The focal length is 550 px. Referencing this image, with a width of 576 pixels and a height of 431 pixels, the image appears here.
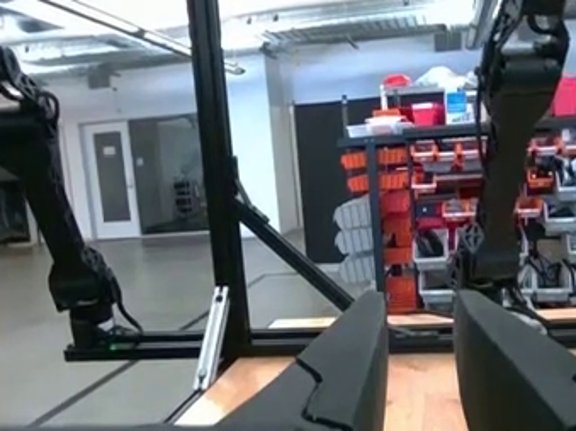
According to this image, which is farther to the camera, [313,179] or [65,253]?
[313,179]

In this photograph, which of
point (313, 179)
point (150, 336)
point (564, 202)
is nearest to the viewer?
point (150, 336)

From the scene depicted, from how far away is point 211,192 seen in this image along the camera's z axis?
797mm

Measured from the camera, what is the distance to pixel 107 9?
473.0cm

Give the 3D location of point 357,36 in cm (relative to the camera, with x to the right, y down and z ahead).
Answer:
(60.8, -152.8, 469.6)

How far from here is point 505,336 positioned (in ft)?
0.259

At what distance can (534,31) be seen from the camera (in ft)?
1.804

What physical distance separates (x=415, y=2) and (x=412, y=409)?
14.612ft

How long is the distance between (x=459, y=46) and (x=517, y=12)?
4390 millimetres

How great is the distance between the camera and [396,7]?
4.535 metres

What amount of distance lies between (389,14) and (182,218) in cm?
252.1

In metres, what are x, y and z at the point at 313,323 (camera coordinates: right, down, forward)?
(0.045, 0.177, 0.910)

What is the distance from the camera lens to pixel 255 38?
4.905 m

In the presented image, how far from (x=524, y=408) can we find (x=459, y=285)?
0.736 meters

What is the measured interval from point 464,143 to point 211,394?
2101 mm

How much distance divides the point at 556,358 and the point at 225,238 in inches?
29.07

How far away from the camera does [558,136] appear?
2.186 m

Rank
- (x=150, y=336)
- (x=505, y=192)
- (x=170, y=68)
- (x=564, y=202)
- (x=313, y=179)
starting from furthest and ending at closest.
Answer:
(x=170, y=68) → (x=313, y=179) → (x=564, y=202) → (x=150, y=336) → (x=505, y=192)

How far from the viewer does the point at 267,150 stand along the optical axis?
16.283 feet

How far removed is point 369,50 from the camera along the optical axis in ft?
15.634

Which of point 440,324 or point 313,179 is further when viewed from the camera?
point 313,179

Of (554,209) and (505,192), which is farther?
(554,209)

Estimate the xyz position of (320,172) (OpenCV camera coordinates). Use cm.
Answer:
(27.7, -34.7, 448.0)
